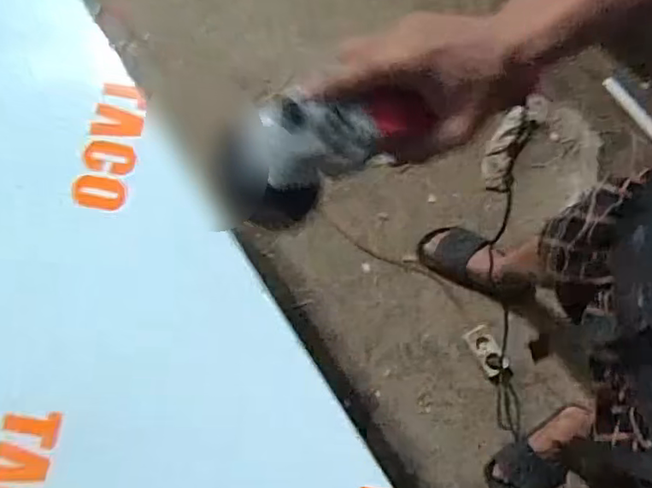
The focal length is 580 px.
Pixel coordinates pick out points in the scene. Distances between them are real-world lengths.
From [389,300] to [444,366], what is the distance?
0.199 metres

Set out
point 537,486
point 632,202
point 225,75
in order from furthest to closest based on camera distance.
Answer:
point 225,75 → point 537,486 → point 632,202

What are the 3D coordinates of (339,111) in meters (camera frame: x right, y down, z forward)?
(0.010, -0.087, 0.390)

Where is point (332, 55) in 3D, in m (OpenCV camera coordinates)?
(0.023, -0.526, 1.655)

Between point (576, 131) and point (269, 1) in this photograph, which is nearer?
point (576, 131)

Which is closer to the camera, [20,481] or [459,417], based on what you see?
[20,481]

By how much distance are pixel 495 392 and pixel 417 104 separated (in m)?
1.014

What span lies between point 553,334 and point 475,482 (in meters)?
0.373

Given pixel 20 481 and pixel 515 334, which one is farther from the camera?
pixel 515 334

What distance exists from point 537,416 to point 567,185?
1.812 ft

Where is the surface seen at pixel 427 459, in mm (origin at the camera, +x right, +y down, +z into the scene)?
(224, 477, 1260)

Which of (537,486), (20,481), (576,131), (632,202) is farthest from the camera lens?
(576,131)

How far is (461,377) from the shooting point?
1297 millimetres

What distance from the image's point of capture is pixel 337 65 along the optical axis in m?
1.679

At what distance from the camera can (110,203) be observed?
49.3 centimetres

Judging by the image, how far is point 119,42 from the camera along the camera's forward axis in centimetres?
151.6

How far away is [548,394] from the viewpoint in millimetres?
1257

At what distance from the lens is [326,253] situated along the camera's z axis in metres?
1.365

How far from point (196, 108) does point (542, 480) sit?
1200 millimetres

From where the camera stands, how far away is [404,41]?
5.553 feet

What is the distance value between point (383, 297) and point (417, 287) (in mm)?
84

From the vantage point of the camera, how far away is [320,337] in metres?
1.341

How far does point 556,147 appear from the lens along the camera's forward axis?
4.473 feet
